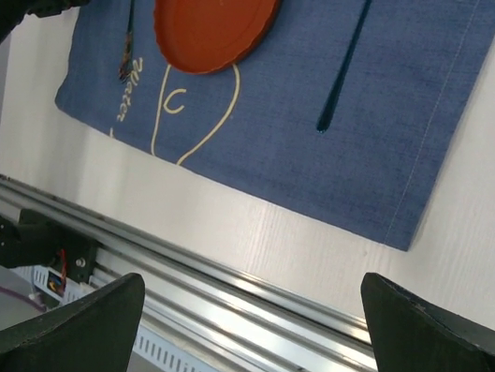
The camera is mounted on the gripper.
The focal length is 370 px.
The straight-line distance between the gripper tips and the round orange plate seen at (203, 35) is 14.2 inches.
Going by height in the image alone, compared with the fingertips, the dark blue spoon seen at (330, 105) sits higher.
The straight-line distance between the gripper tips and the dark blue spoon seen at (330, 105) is 9.6 inches.
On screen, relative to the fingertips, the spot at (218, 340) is lower.
